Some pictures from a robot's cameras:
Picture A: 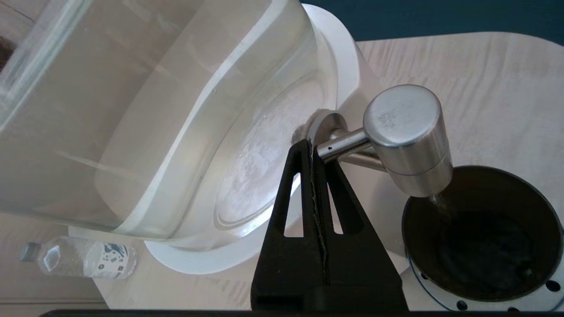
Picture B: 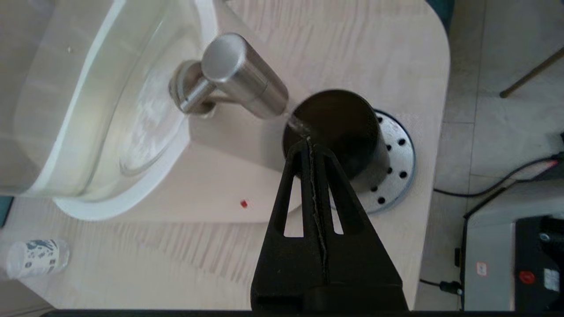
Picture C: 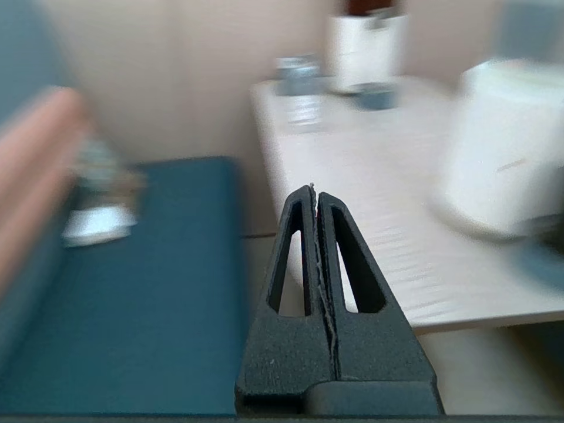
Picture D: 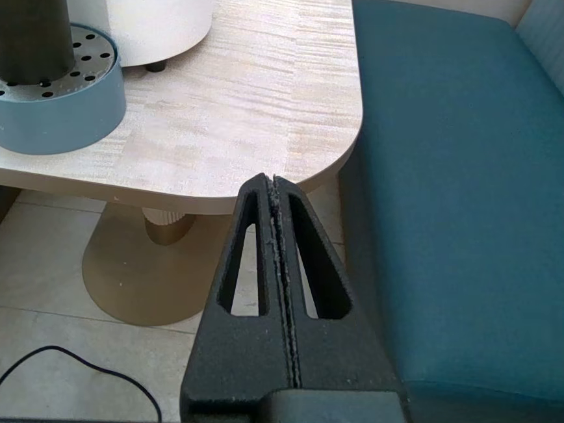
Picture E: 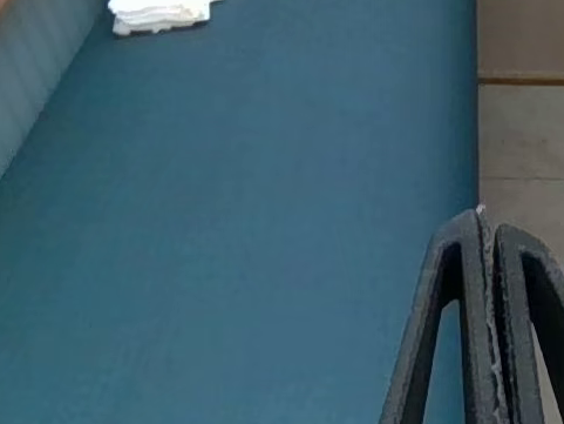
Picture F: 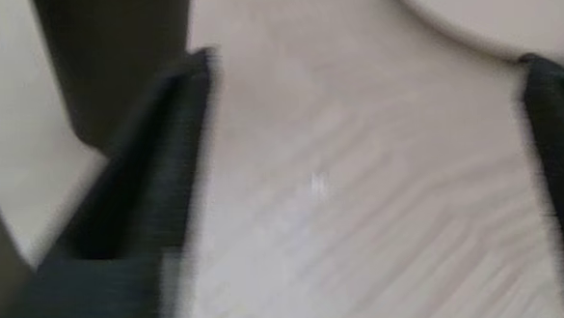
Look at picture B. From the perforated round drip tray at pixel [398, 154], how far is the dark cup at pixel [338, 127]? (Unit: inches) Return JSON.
{"answer_in": 4.7}
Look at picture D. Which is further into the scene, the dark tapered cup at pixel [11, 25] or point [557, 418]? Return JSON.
{"answer": "point [557, 418]"}
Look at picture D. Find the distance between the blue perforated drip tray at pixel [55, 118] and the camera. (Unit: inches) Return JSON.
{"answer_in": 11.4}
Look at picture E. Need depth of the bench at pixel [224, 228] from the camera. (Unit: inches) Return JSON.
{"answer_in": 30.0}
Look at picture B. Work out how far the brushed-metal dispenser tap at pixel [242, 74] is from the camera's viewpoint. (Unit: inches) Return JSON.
{"answer_in": 5.0}
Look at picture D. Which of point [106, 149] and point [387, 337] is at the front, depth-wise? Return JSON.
{"answer": "point [106, 149]"}
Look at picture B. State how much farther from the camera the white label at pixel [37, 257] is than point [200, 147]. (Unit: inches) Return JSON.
{"answer_in": 14.1}
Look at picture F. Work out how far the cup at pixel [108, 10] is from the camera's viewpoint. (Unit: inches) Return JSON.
{"answer_in": 10.1}
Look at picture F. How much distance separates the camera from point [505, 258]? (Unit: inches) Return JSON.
{"answer_in": 12.4}
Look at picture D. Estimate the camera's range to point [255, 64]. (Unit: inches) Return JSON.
{"answer_in": 16.2}
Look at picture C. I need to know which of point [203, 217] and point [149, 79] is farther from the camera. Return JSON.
{"answer": "point [149, 79]"}
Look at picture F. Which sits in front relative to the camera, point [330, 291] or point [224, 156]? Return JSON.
{"answer": "point [330, 291]"}
